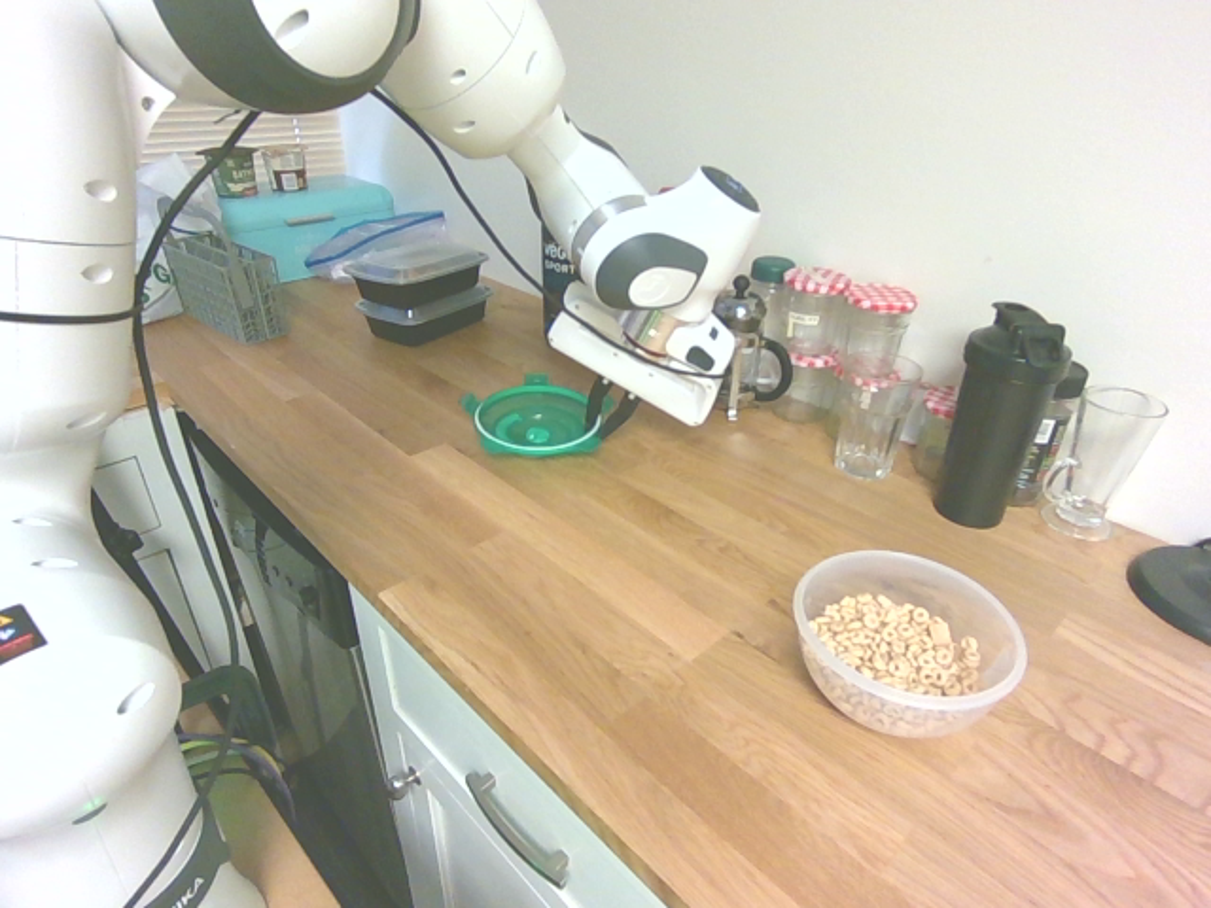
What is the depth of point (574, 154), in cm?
66.4
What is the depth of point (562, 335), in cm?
81.6
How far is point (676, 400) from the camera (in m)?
0.813
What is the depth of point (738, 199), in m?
0.655
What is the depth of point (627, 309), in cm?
66.4
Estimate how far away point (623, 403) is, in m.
0.849
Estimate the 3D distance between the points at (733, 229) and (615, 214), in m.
0.111
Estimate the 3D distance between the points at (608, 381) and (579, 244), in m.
0.215
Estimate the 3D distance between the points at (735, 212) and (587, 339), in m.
0.222
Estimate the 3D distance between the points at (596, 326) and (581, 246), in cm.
15.5
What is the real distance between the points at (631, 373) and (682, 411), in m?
0.070
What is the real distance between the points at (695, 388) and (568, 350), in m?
0.148
